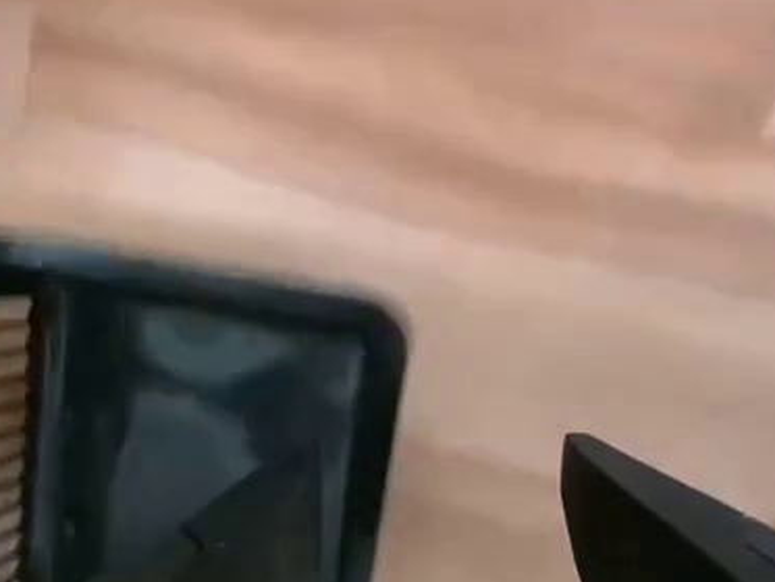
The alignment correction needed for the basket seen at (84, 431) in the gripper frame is 9 cm to the left and 3 cm down.
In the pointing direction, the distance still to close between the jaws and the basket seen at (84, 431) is 6 cm.
